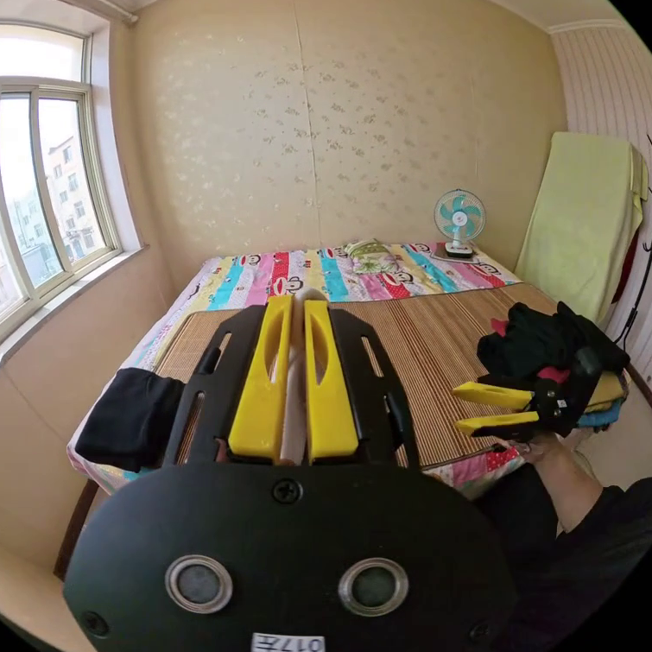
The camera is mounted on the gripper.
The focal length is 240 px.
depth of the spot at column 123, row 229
1.33 m.

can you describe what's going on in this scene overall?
it's a wide fisheye view of a small bedroom, with a bed by the window and some clothes lying on it. a black and yellow gripper fills the foreground, and a person's arm on the right is holding another one near a pile of clothes.

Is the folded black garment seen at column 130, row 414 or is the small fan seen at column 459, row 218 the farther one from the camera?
Farther: the small fan

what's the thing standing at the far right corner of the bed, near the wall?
a small teal and white electric fan

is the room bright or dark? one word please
bright

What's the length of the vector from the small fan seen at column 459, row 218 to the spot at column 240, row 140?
Roughly 1.66 m in a straight line.

